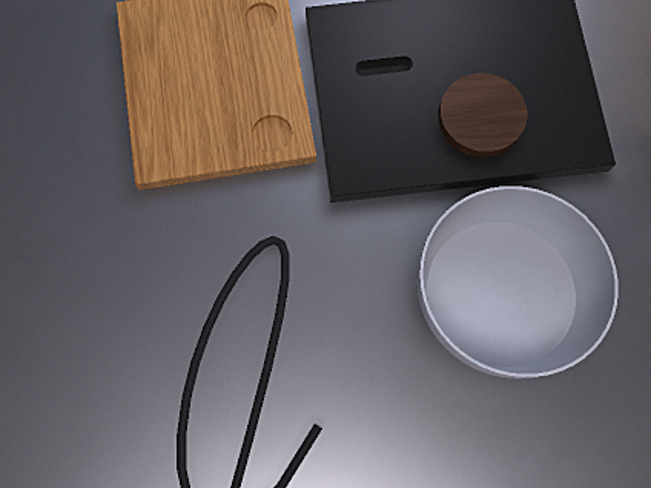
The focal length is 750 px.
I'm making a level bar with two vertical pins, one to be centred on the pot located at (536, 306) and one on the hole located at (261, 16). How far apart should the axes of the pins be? Approx. 22.4 cm.
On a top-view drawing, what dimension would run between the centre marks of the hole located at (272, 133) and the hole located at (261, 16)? Approx. 8.1 cm.
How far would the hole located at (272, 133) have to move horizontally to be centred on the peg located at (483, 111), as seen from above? Approx. 12.5 cm.
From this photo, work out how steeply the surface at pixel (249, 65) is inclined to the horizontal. Approx. 0°.
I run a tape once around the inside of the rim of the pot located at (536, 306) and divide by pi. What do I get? Approx. 9.8 cm.
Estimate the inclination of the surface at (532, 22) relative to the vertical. Approx. 90°.
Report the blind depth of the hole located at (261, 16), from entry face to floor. Approx. 0.4 cm.
